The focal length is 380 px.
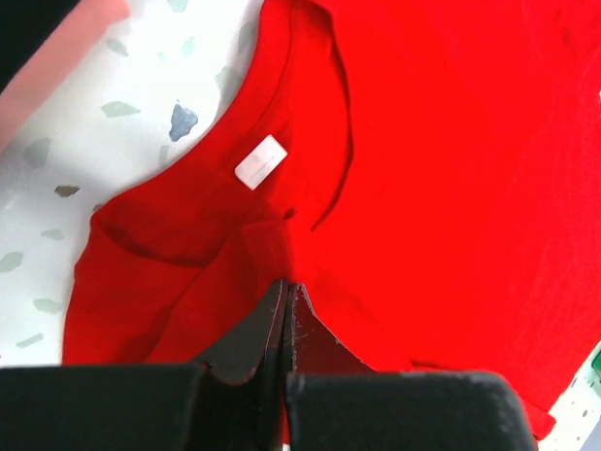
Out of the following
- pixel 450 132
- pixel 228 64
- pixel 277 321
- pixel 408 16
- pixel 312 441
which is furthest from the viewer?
pixel 450 132

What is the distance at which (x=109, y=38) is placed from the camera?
0.155 meters

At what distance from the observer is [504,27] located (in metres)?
0.250

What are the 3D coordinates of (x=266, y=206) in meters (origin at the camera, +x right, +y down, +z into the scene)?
(-0.018, -0.010, 0.200)

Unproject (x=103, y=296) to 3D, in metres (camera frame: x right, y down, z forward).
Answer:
(-0.094, 0.034, 0.181)

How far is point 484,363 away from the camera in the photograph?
1.251 ft

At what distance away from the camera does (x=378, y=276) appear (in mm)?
268

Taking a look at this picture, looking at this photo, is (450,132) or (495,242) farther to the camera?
(495,242)

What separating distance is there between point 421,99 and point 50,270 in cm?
22.4

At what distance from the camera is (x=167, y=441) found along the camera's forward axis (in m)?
0.030

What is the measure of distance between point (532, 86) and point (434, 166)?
10.8cm

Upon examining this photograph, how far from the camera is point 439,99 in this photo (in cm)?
24.4

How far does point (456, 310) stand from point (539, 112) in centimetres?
17.7

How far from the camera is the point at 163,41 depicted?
0.164 metres

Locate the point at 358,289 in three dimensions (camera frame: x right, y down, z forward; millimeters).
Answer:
(41, 44, 264)

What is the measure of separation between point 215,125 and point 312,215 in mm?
77

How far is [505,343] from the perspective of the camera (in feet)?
1.279

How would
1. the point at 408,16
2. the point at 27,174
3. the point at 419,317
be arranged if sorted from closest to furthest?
the point at 27,174, the point at 408,16, the point at 419,317

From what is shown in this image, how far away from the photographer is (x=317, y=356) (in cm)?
7.8

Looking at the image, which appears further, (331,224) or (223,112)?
(331,224)

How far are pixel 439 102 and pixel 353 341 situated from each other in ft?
0.566

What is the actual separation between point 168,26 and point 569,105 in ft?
1.052
